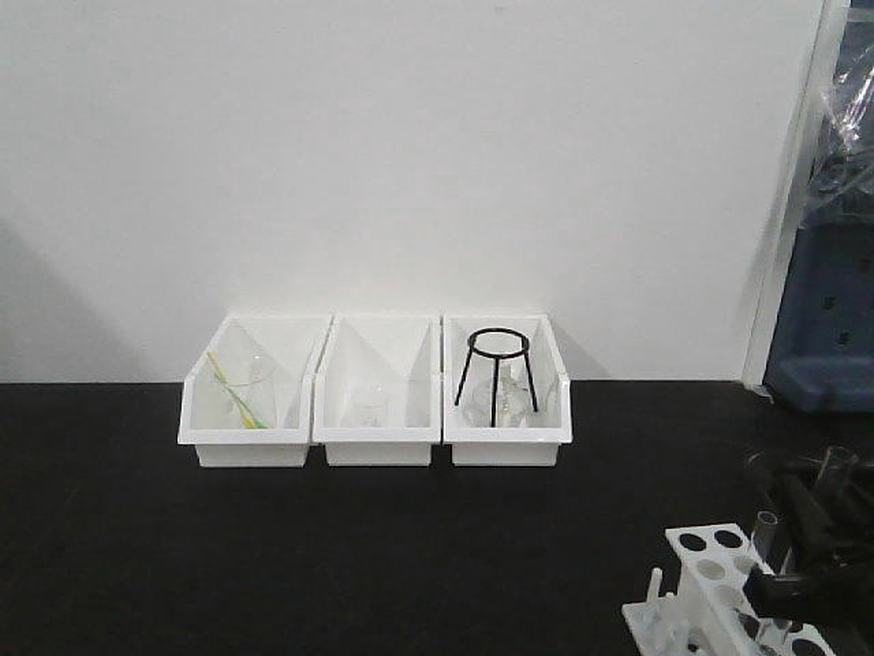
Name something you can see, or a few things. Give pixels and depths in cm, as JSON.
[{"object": "grey pegboard drying rack", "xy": [821, 356], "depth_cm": 98.5}, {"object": "clear glass flask", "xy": [514, 409], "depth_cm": 92.0}, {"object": "small clear glass beaker", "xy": [370, 399], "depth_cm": 97.0}, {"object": "clear beaker with yellow stick", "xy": [250, 391], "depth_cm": 99.0}, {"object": "black wire tripod stand", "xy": [473, 335], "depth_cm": 98.9}, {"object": "clear plastic bag of pegs", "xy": [840, 189], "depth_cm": 82.1}]
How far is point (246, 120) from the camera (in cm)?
87.9
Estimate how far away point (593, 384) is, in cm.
102.4
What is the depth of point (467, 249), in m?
0.95
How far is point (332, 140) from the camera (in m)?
0.89
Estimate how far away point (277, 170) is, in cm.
90.2
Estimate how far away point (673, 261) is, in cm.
96.4
